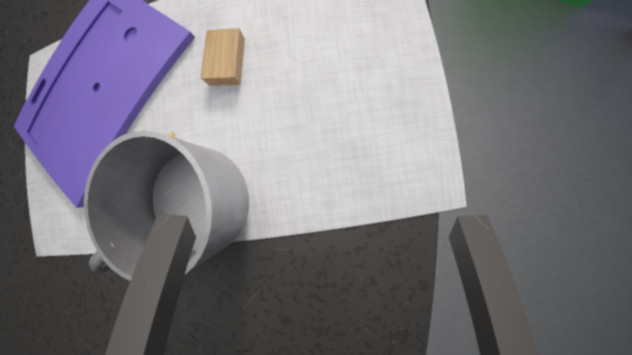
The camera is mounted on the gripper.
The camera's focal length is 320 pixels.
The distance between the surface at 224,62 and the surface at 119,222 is 0.14 m.
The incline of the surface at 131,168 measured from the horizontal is 90 deg.
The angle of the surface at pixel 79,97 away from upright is 90 deg.
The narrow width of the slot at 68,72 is 0.03 m.
